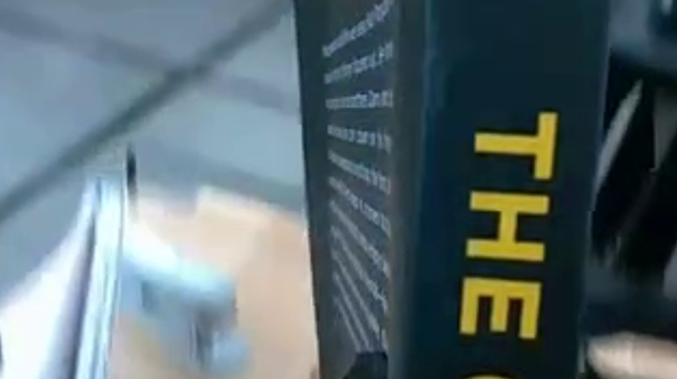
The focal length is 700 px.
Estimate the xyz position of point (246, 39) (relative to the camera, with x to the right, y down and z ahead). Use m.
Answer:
(-0.400, -0.656, 3.207)

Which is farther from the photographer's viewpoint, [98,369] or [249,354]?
[249,354]

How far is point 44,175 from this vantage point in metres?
2.106

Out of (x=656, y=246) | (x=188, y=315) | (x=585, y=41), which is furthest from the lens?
(x=656, y=246)

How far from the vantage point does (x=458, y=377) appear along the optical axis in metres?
0.061

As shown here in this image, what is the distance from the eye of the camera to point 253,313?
1.523 ft

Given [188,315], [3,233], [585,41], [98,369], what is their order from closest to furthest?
[585,41] < [98,369] < [188,315] < [3,233]

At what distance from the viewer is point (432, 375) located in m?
0.061

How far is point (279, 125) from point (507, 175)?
8.349 feet

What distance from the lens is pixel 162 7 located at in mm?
3360

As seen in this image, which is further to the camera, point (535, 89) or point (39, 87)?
point (39, 87)

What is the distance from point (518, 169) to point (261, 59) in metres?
3.068

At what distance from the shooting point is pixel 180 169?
2.245 metres

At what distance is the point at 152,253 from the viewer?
0.442 m

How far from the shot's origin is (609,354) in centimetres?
68.5

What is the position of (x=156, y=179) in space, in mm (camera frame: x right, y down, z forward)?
(-551, -25, 2175)

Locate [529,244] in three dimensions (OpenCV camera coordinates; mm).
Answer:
(17, 5, 60)

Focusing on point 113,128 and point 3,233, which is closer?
point 3,233

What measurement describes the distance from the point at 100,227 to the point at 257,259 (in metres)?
0.208

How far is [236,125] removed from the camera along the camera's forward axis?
99.75 inches

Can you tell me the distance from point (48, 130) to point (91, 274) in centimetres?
220.1

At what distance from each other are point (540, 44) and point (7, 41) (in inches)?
120.68
